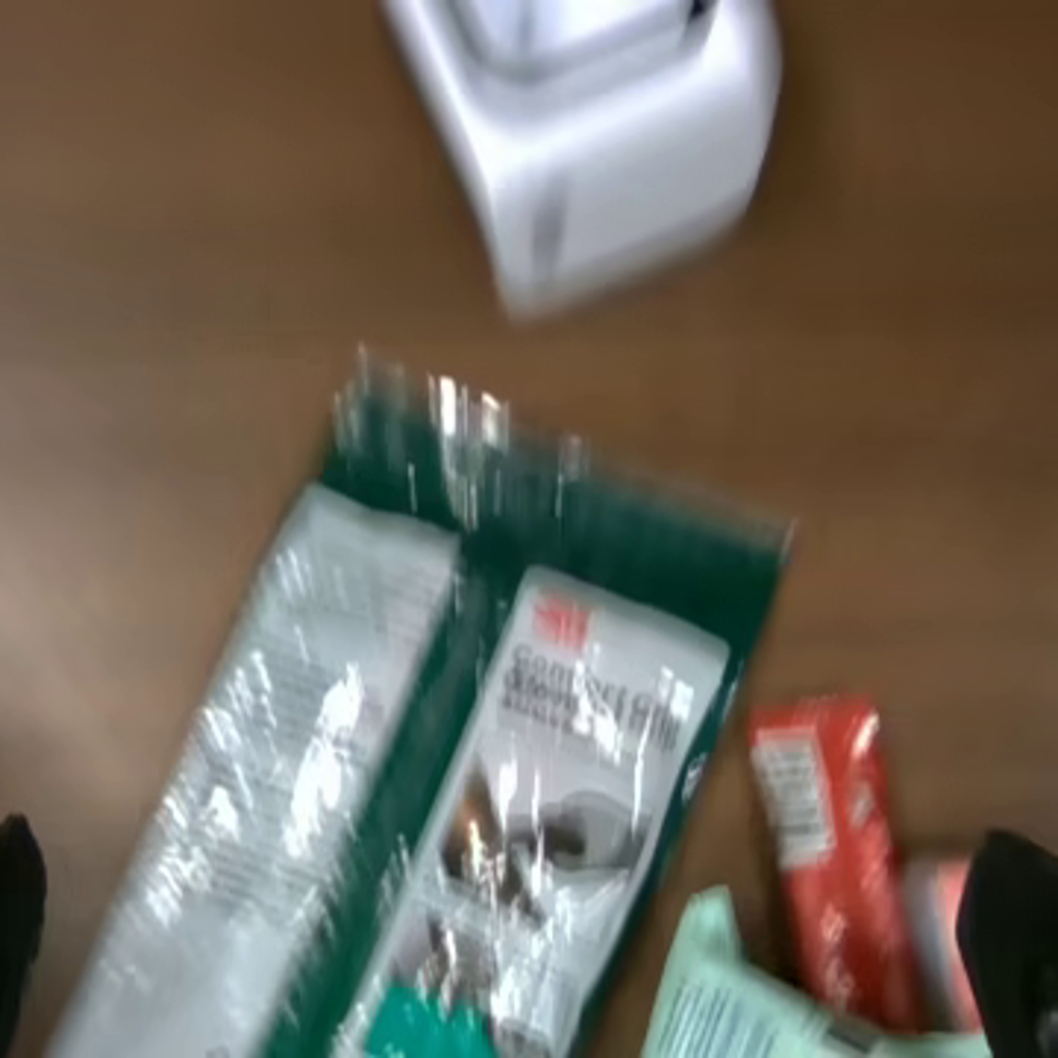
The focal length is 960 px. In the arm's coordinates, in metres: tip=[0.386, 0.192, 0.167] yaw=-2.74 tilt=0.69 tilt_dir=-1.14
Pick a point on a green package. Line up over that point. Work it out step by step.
Green package: pixel (415, 827)
Spot straight below the gripper: (518, 816)
Error right in the picture ≈ -0.028 m
Error up in the picture ≈ -0.003 m
Picture right, in the arm's axes = (cos(yaw), sin(yaw)) = (cos(-2.74), sin(-2.74)) = (-0.920, -0.391)
Picture up, in the arm's axes = (-sin(yaw), cos(yaw)) = (0.391, -0.920)
Move = error right × picture right + error up × picture up = -0.028 × (-0.920, -0.391) + (-0.003) × (0.391, -0.920) = (0.025, 0.014) m
Target = tip + move = (0.386, 0.192) + (0.025, 0.014) = (0.411, 0.206) m
Length of the move = √(0.025² + 0.014²) = 0.029 m
Lined up before the move (within 0.02 m)? 0.029 ≥ 0.02, so no
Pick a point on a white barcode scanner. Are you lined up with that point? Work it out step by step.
White barcode scanner: pixel (601, 98)
Spot straight below the gripper: (518, 816)
Error right in the picture ≈ 0.021 m
Error up in the picture ≈ 0.183 m
Picture right, in the arm's axes = (cos(yaw), sin(yaw)) = (cos(-2.74), sin(-2.74)) = (-0.920, -0.391)
Picture up, in the arm's axes = (-sin(yaw), cos(yaw)) = (0.391, -0.920)
Move = error right × picture right + error up × picture up = 0.021 × (-0.920, -0.391) + 0.183 × (0.391, -0.920) = (0.052, -0.177) m
Target = tip + move = (0.386, 0.192) + (0.052, -0.177) = (0.438, 0.015) m
Length of the move = √(0.052² + (-0.177)²) = 0.184 m
Lined up (within 0.02 m)? 0.184 ≥ 0.02, so no
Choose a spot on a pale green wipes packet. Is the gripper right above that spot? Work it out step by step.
Pale green wipes packet: pixel (730, 1015)
Spot straight below the gripper: (518, 816)
Error right in the picture ≈ 0.050 m
Error up in the picture ≈ -0.043 m
Picture right, in the arm's axes = (cos(yaw), sin(yaw)) = (cos(-2.74), sin(-2.74)) = (-0.920, -0.391)
Picture up, in the arm's axes = (-sin(yaw), cos(yaw)) = (0.391, -0.920)
Move = error right × picture right + error up × picture up = 0.050 × (-0.920, -0.391) + (-0.043) × (0.391, -0.920) = (-0.063, 0.020) m
Target = tip + move = (0.386, 0.192) + (-0.063, 0.020) = (0.323, 0.212) m
Length of the move = √((-0.063)² + 0.020²) = 0.066 m
Lined up (within 0.02 m)? 0.066 ≥ 0.02, so no
